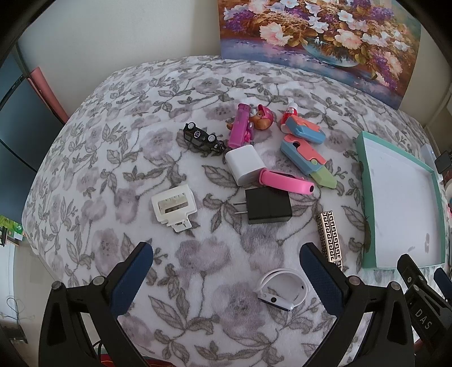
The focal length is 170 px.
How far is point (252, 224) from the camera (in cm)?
20.9
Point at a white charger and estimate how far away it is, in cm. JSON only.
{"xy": [245, 165], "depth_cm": 21.5}
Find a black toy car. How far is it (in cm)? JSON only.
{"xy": [206, 142], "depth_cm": 23.4}
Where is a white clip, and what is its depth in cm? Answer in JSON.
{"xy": [173, 205], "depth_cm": 20.5}
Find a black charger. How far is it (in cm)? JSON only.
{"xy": [267, 204], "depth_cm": 19.2}
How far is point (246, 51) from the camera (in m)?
0.363
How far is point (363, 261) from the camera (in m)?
0.171
